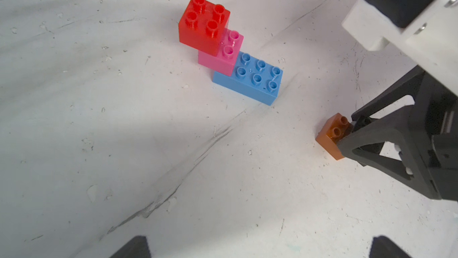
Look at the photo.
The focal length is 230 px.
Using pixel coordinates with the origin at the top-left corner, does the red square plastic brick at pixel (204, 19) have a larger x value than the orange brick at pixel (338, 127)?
No.
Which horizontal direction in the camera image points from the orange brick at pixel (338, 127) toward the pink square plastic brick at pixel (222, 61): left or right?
Left.
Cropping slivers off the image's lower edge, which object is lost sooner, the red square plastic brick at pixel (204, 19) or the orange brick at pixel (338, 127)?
The orange brick.
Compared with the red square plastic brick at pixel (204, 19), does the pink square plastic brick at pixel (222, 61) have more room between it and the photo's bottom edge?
No.
